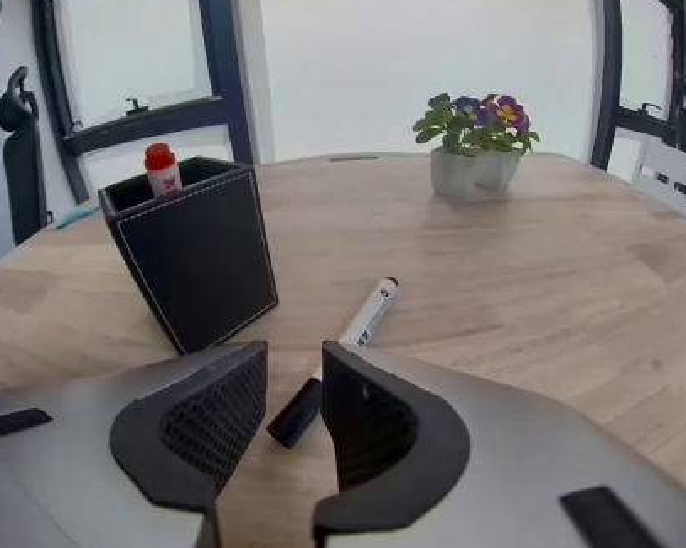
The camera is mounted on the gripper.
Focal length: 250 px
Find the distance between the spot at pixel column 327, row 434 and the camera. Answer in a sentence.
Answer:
The distance from the camera to the spot at pixel column 327, row 434 is 13.4 cm.
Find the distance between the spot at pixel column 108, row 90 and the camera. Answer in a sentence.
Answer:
The distance from the camera to the spot at pixel column 108, row 90 is 58.8 cm.
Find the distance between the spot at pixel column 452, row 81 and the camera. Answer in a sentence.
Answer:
The distance from the camera to the spot at pixel column 452, row 81 is 75.4 cm.
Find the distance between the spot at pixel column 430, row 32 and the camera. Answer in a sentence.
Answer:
The distance from the camera to the spot at pixel column 430, row 32 is 63.9 cm.
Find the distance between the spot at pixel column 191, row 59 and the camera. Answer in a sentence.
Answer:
The distance from the camera to the spot at pixel column 191, row 59 is 59.8 cm.
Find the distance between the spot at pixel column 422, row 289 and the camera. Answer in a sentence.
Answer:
The distance from the camera to the spot at pixel column 422, row 289 is 22.3 cm.
